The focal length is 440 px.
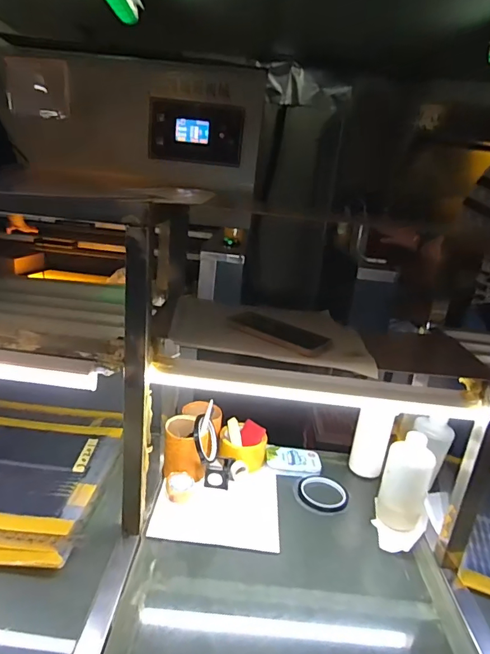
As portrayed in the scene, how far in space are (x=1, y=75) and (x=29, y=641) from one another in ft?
8.284

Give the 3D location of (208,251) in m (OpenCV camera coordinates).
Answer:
(-0.156, -0.316, 1.844)

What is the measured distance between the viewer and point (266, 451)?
3.004 feet

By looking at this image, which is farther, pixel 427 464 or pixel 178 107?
pixel 178 107

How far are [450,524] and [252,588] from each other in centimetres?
32.9

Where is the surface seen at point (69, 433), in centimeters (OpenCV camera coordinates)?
(-37.6, 22.8, 91.1)

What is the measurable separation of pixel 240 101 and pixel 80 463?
1.995 m

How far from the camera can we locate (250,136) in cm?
240.4

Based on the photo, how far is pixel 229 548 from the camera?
686mm

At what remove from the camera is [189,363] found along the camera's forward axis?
666mm

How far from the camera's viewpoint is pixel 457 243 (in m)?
1.539

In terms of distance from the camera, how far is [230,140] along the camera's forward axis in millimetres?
2354

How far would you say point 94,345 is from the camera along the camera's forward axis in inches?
23.28

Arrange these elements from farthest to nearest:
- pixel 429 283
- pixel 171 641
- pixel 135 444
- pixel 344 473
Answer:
1. pixel 429 283
2. pixel 344 473
3. pixel 135 444
4. pixel 171 641

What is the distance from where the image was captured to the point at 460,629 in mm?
602

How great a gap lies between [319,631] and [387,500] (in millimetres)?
357

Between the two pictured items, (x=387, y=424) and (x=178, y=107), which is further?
(x=178, y=107)

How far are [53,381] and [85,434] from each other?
1.221ft

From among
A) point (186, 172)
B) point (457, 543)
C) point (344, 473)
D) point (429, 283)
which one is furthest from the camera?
point (186, 172)

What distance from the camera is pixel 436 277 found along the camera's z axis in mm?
1714

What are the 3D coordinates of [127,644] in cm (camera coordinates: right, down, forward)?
(-14.6, 39.2, 52.0)

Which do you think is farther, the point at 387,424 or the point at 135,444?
the point at 387,424

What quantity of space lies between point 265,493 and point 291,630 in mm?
323
